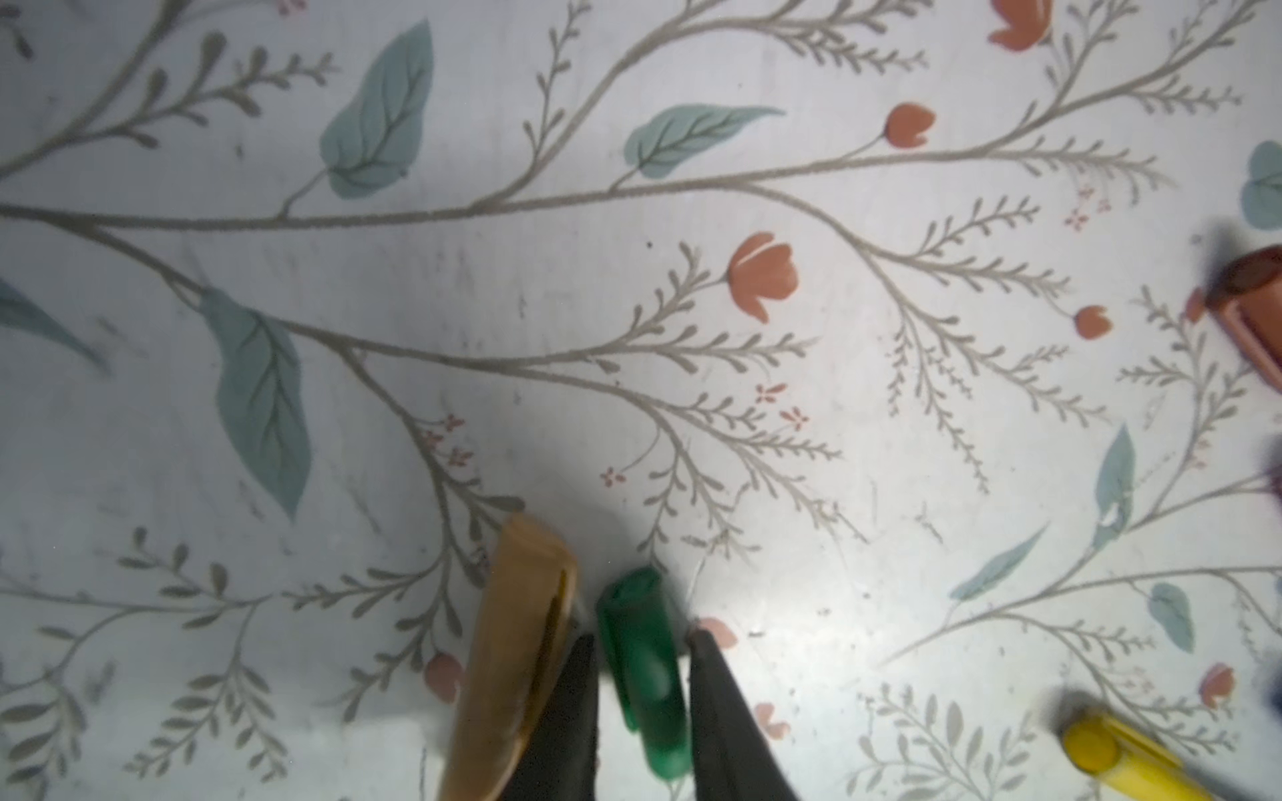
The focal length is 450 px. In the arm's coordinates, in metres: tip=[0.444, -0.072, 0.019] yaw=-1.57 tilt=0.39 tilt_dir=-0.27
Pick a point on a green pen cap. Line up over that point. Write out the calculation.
Green pen cap: at (642, 665)
Spot straight below the gripper: (637, 660)
Offset right in the picture ≈ 0.001 m
Offset up in the picture ≈ 0.003 m
Picture right, in the arm's axes = (cos(yaw), sin(yaw)) = (cos(-1.57), sin(-1.57)) = (0.001, -1.000)
Picture up, in the arm's axes = (-sin(yaw), cos(yaw)) = (1.000, 0.001)
Move = offset right × picture right + offset up × picture up = 0.001 × (0.001, -1.000) + 0.003 × (1.000, 0.001) = (0.003, -0.001) m
Target = tip + move = (0.444, -0.072) + (0.003, -0.001) = (0.447, -0.073) m
Length of the move = √(0.003² + (-0.001)²) = 0.003 m
Already lined up (within 0.02 m)? 0.003 < 0.02, so yes
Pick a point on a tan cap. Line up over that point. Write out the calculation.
Tan cap: at (515, 652)
Spot straight below the gripper: (637, 660)
Offset right in the picture ≈ -0.023 m
Offset up in the picture ≈ 0.007 m
Picture right, in the arm's axes = (cos(yaw), sin(yaw)) = (cos(-1.57), sin(-1.57)) = (0.001, -1.000)
Picture up, in the arm's axes = (-sin(yaw), cos(yaw)) = (1.000, 0.001)
Move = offset right × picture right + offset up × picture up = -0.023 × (0.001, -1.000) + 0.007 × (1.000, 0.001) = (0.007, 0.023) m
Target = tip + move = (0.444, -0.072) + (0.007, 0.023) = (0.451, -0.049) m
Length of the move = √(0.007² + 0.023²) = 0.024 m
Already lined up (within 0.02 m)? 0.024 ≥ 0.02, so no
